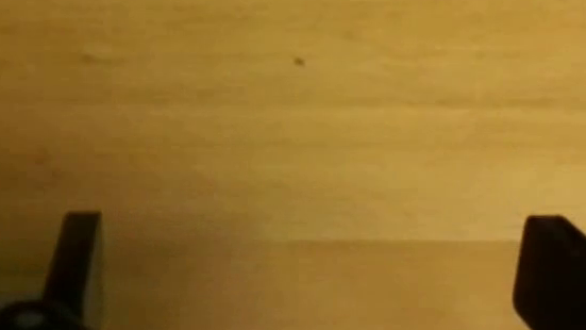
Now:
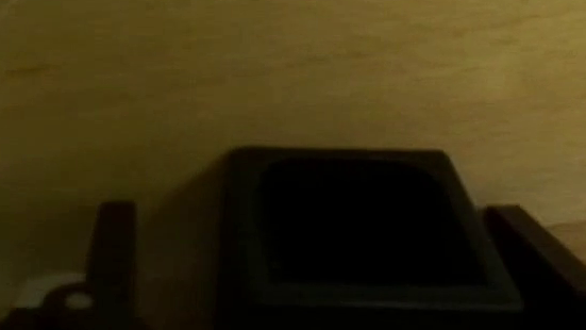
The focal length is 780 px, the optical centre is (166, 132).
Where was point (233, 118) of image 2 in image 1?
out of view
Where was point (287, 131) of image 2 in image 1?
out of view
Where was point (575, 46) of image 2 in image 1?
out of view
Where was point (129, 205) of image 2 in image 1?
on the gripper
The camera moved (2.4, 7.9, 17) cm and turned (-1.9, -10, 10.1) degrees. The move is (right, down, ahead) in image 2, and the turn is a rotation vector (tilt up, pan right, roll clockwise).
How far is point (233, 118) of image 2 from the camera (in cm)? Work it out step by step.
In image 1: out of view, so can't triangulate
Estimated depth ≈ 15.4 cm
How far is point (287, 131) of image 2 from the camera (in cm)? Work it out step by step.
In image 1: out of view, so can't triangulate
Estimated depth ≈ 15.6 cm
